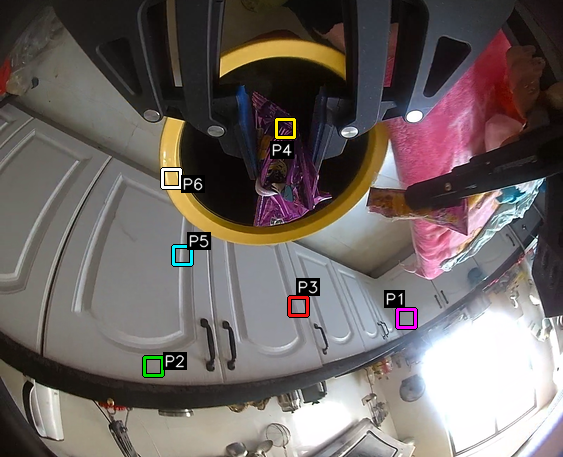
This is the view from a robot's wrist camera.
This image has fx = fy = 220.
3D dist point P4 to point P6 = 16 cm.
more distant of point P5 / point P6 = Point P5.
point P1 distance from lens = 145 cm.
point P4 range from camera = 9 cm.
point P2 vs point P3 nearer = Point P2.
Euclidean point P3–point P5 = 45 cm.
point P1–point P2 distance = 179 cm.
